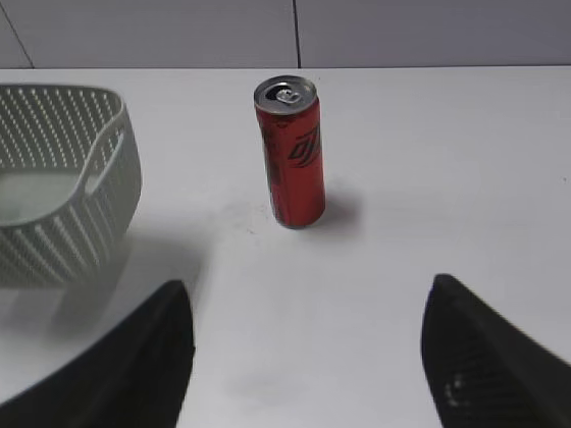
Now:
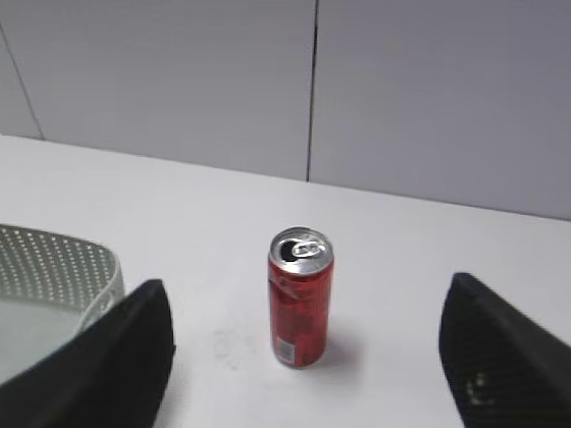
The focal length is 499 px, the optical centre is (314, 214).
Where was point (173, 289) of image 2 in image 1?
[185, 179]
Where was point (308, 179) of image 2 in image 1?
[300, 66]
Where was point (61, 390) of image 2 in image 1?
on the gripper
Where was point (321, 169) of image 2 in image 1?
[312, 54]
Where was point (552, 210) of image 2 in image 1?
[546, 56]
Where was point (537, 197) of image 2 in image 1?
[530, 44]
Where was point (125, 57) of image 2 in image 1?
out of view
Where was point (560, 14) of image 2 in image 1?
out of view
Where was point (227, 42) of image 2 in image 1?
out of view
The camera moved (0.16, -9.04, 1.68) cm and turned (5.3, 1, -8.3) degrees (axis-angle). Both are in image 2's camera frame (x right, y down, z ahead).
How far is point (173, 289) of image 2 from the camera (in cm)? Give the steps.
In image 1: (185, 179)
Lens distortion: small
With the camera's turn undone = (185, 179) rotated by (-5.3, -1, 8.3) degrees = (179, 206)
Disparity in y = 206 − 289 = -83 px
Pixels from centre = 206 − 214 = -8 px
Depth = (focal length × move down − pixels from centre × move ahead) / disparity = (499 × (-9.04) − (-8) × 1.68) / (-83) = (-4510.96 − (-13.44)) / (-83) = -4497.52 / (-83) = 54.2 cm
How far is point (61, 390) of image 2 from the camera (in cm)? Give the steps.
In image 1: it moves with the camera, so can't triangulate
Depth by eye ≈ 7.4 cm
